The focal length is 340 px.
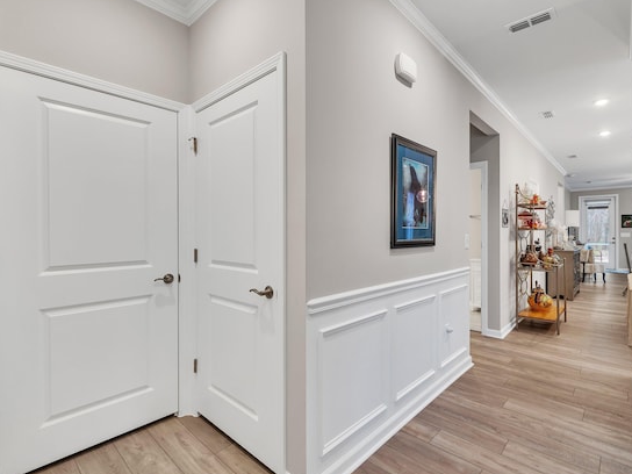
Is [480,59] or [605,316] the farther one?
[605,316]

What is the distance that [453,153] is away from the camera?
9.05 feet

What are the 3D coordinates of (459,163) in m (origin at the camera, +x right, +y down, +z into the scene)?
(1.21, -0.62, 2.84)

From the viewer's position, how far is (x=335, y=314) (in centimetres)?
168

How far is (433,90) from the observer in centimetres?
249

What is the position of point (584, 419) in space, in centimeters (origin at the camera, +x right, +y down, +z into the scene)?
(175, 119, 215)

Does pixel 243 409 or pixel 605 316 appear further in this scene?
pixel 605 316

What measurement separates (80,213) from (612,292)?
8637 millimetres

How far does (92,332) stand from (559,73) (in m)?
4.17

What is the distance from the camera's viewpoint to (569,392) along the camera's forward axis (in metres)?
2.53

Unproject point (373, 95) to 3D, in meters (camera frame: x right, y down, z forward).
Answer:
(0.33, -0.79, 1.92)

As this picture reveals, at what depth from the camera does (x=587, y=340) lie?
12.1 ft

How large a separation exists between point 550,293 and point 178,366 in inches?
252

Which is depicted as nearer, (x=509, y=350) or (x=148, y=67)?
(x=148, y=67)

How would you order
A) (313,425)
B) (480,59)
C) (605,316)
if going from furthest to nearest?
1. (605,316)
2. (480,59)
3. (313,425)

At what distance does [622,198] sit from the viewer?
32.1 ft

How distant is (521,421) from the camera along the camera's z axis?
215cm

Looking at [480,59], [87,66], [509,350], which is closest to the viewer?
[87,66]

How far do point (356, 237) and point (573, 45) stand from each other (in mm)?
2505

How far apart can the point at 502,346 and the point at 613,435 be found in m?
1.57

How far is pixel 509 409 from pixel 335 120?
7.31ft

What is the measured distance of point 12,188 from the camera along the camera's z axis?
1.71 metres

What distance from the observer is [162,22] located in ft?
7.15
